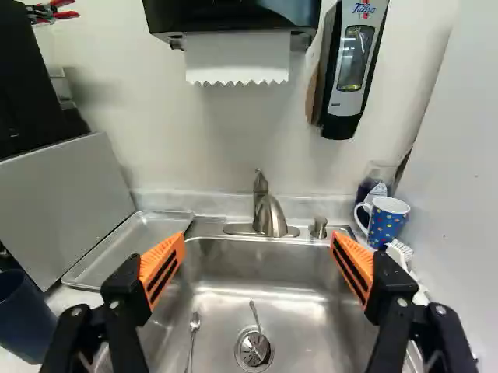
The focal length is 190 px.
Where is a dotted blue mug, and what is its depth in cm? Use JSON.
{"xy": [387, 211], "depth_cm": 49.9}
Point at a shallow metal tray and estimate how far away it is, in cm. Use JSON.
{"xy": [145, 228], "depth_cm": 66.1}
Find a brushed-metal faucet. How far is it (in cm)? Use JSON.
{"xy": [268, 221], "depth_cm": 39.4}
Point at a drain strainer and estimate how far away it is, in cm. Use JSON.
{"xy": [254, 351], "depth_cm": 52.4}
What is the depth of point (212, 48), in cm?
33.9
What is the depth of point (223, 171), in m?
0.672
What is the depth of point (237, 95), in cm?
55.1
